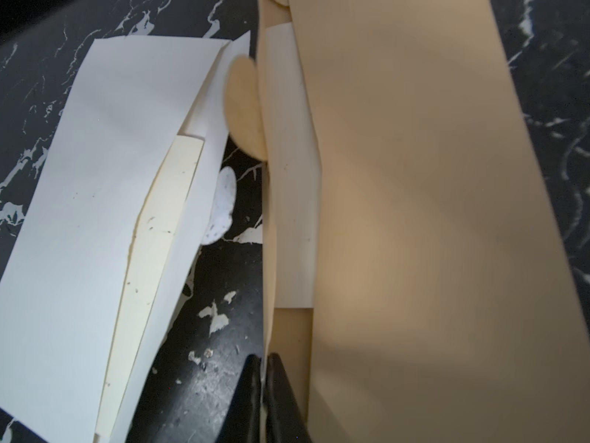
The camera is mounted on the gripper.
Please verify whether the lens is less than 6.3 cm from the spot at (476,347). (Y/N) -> N
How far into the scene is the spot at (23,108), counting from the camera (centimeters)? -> 15.9 cm
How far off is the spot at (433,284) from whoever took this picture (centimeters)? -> 10.0 cm
